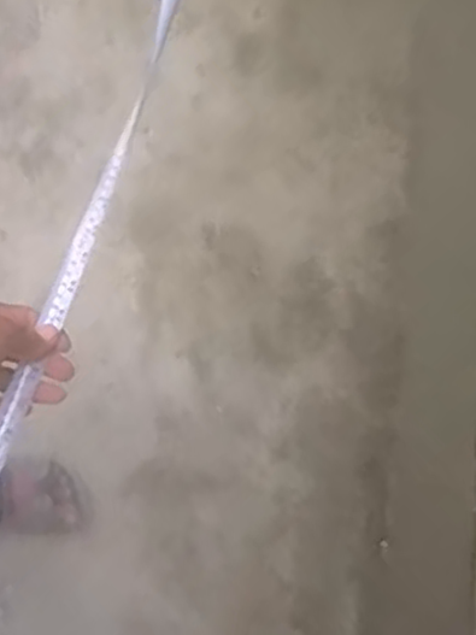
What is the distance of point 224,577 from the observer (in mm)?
1382

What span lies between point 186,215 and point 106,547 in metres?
0.53

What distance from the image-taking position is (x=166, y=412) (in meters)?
1.38

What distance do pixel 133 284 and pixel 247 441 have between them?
31.0cm

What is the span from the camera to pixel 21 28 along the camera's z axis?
1459 mm

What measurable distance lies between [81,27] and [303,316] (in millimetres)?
631

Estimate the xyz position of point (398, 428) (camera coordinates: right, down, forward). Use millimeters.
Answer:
(259, 175, 1483)

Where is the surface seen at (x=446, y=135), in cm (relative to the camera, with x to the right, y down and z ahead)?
(34.8, -30.7, 145.9)

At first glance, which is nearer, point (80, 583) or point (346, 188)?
point (80, 583)

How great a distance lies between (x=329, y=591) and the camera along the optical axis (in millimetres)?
1370

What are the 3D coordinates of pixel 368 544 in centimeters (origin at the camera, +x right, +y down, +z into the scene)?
(20.3, 35.3, 146.6)

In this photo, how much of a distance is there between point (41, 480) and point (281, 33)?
868 millimetres

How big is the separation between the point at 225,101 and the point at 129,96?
17.4 centimetres

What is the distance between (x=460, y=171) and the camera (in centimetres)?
144.7

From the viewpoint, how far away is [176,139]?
4.874 feet

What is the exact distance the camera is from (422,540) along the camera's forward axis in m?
1.42

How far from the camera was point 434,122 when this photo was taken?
146.8 cm

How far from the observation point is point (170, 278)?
1429 mm

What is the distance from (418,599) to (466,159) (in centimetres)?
68.7
